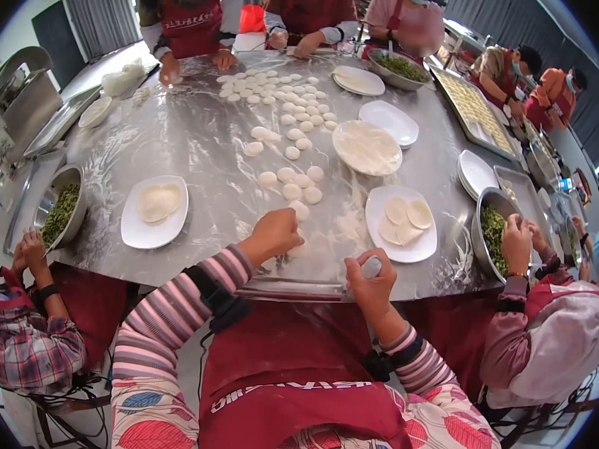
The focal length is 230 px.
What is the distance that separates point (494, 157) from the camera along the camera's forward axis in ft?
2.272

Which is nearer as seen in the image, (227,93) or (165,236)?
(165,236)

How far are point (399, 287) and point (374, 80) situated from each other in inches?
28.59

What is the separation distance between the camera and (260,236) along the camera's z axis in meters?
0.338

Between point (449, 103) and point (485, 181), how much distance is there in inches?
17.24

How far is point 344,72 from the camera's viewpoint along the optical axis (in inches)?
27.60

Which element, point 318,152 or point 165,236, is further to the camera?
point 318,152

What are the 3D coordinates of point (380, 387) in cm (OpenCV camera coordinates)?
(12.2, 24.0, 26.1)

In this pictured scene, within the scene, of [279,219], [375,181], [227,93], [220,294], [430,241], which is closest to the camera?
[220,294]

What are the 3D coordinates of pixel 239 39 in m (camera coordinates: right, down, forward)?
(-0.875, -2.798, 2.536)

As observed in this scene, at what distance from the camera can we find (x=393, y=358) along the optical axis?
325mm

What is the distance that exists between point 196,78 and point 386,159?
0.749 m

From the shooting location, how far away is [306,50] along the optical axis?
2.376 ft

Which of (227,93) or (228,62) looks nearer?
(227,93)

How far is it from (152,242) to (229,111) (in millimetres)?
438

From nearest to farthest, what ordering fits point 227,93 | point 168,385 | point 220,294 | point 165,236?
point 168,385 → point 220,294 → point 165,236 → point 227,93

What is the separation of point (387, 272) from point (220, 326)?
0.263 metres

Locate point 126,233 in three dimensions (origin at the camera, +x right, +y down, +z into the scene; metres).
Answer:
(-0.389, 0.021, 0.410)

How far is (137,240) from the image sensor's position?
1.352ft

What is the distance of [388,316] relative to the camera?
333mm

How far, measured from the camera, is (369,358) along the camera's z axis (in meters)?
0.370

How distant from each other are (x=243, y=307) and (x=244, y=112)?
1.770 ft

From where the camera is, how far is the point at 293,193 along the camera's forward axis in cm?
49.4
